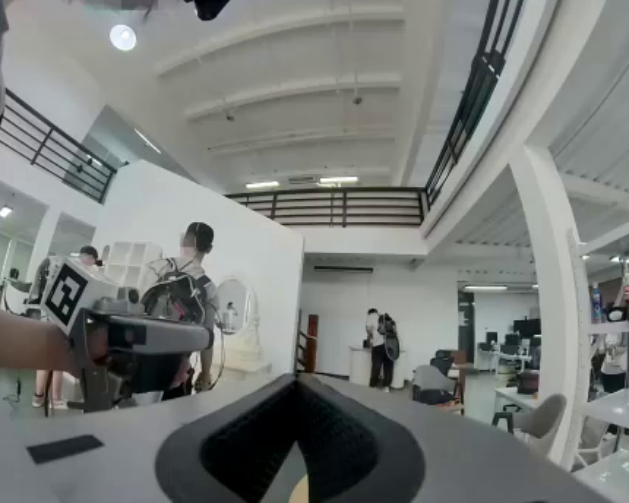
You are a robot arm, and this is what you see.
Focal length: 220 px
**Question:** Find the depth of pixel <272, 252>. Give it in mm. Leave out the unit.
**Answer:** 2278

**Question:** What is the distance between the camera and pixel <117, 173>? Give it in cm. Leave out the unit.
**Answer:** 332.8

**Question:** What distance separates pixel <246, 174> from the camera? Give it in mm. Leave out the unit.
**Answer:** 7456

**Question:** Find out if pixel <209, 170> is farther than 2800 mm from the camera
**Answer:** yes

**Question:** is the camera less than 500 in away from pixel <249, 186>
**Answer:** yes

